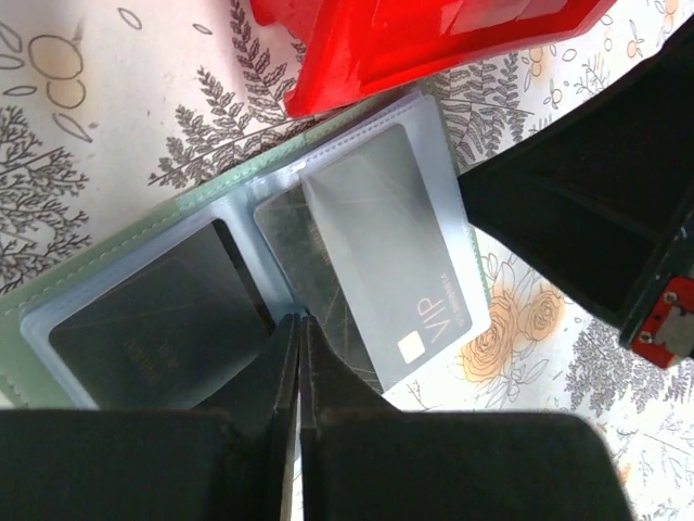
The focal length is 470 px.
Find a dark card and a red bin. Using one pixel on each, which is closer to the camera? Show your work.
Dark card: pixel (169, 333), depth ≈ 12.7 cm
Red bin: pixel (381, 42), depth ≈ 10.4 cm
Compare the depths: 10.4 < 12.7
Answer: red bin
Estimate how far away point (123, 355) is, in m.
0.121
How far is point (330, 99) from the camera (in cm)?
10.9
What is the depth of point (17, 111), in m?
0.105
